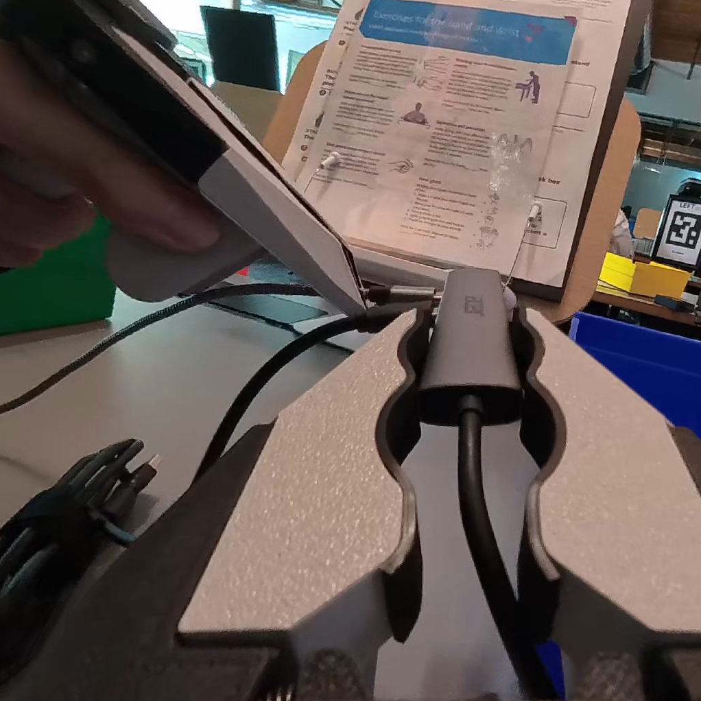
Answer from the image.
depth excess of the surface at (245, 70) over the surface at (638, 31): 159.6 centimetres
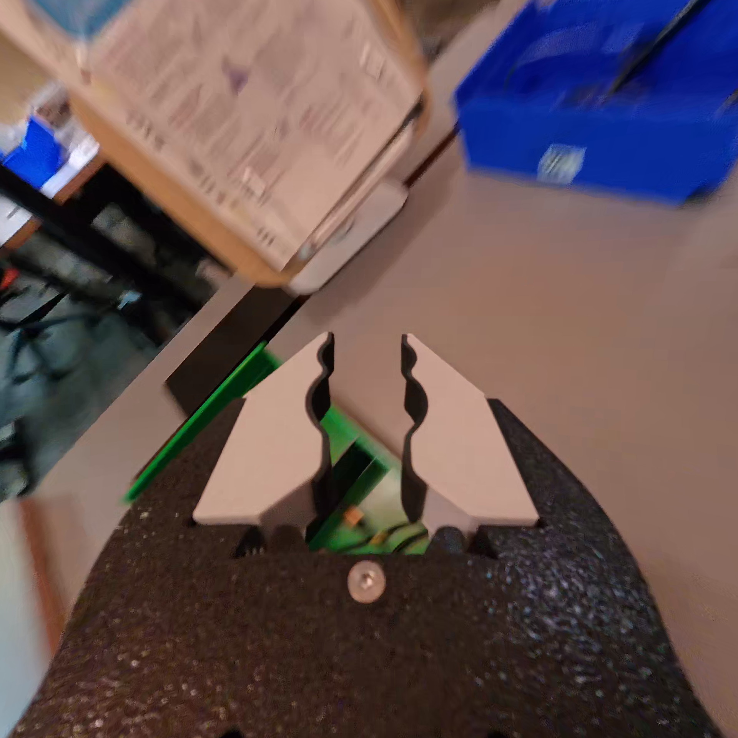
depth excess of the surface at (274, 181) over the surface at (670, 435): 6.5 centimetres
